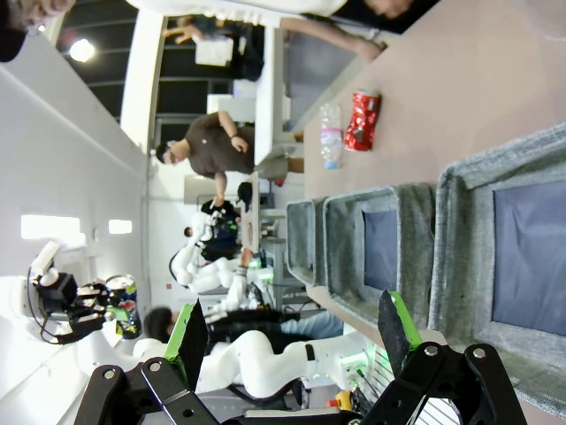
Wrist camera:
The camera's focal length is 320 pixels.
Let me know the depth of the point at (x=176, y=48).
A) 5.09 m
B) 3.54 m
Answer: A
The point at (x=470, y=151) to the point at (x=176, y=48), how far?
A) 9.82 m
B) 5.99 m
Answer: B
Is the distance from the camera to the point at (x=276, y=119) greater than the distance to the point at (x=340, y=405)?
A) No
B) Yes
Answer: B
What's the range from the camera to the point at (x=470, y=151)?
A) 0.38 m
B) 0.55 m
C) 0.79 m
Answer: A
Using depth, how far is the point at (x=345, y=95) from the point at (x=333, y=81)?
A) 5.83 m
B) 2.56 m
C) 3.86 m
Answer: B
What's the length of the vector from the point at (x=109, y=35) to the point at (x=276, y=119)?
A) 10.47 m
B) 4.79 m
Answer: B
From the camera, how far is the point at (x=345, y=95)?
A) 0.43 m
B) 1.37 m
C) 0.77 m
D) 2.45 m
Answer: C
Checking: how far is the point at (x=333, y=81) from my camera right now?
A) 4.84 m
B) 3.06 m
Answer: B
